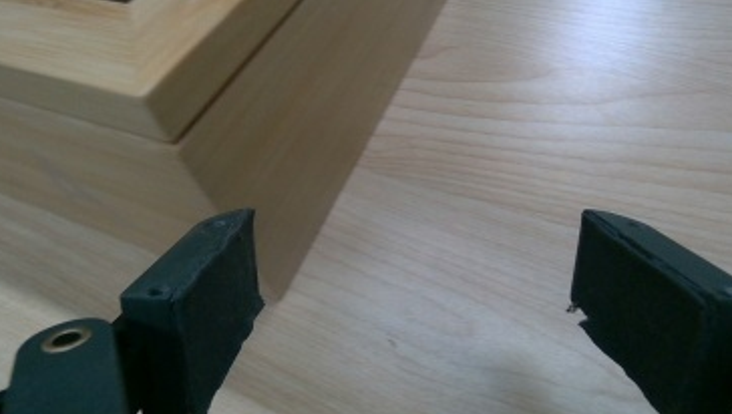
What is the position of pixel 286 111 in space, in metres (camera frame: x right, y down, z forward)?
(-0.022, -0.026, 0.122)

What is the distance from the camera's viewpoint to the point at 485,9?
22.7cm

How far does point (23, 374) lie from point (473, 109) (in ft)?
0.563

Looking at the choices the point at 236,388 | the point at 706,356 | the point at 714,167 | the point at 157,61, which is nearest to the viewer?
the point at 706,356

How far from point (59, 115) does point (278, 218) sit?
5.9 cm

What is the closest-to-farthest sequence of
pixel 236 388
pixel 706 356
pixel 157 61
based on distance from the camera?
pixel 706 356 → pixel 157 61 → pixel 236 388

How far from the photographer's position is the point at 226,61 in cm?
9.5

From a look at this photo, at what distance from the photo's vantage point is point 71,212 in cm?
16.5

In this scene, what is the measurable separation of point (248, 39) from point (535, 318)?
0.112 meters

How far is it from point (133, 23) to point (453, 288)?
0.370ft

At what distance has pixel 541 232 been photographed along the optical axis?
0.150 metres

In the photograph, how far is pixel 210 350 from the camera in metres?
0.071

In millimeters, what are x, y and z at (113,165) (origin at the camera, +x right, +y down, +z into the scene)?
(-63, -10, 111)

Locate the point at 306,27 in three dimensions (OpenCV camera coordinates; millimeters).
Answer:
(-16, -49, 119)

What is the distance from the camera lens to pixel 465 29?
220 millimetres

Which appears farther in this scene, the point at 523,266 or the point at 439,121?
the point at 439,121

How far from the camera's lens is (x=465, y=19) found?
0.225 m

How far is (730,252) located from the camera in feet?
0.449

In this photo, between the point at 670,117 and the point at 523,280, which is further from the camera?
the point at 670,117

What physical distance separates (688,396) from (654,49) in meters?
0.186

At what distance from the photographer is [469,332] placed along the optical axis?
133 millimetres

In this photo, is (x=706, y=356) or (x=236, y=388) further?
(x=236, y=388)

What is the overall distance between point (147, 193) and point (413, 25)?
139mm
